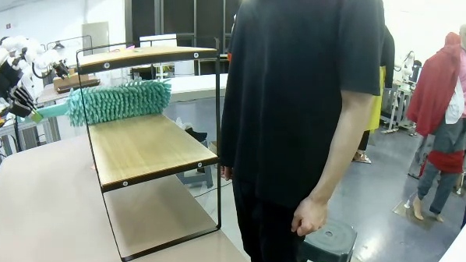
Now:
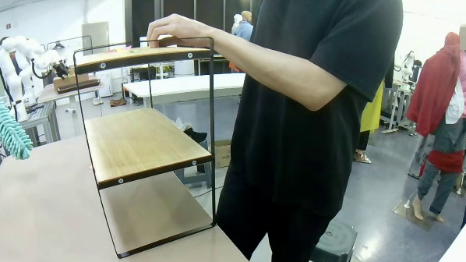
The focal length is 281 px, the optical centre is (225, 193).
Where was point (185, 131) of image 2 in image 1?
[186, 131]
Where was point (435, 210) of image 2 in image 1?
[435, 210]
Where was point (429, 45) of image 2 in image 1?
[429, 45]
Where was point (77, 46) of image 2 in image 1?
[77, 46]
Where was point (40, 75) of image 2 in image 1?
[40, 75]
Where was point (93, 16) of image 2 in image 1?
[93, 16]
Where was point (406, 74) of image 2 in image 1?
[406, 74]
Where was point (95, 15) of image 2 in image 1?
[94, 14]
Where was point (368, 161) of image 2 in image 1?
[368, 161]
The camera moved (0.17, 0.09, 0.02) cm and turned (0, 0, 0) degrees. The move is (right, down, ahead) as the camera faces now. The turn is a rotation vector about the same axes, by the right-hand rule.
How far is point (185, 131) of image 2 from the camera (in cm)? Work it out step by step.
In image 1: (186, 131)
Lens distortion: small
With the camera's turn undone = (186, 131) rotated by (0, 0, 0) degrees = (186, 131)
Shift in x = 186 - 185 = 1 px, too small to triangulate
Depth: about 223.4 cm
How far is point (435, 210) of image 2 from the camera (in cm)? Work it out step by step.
In image 1: (435, 210)
Lens distortion: too large to triangulate
Depth: about 181.0 cm
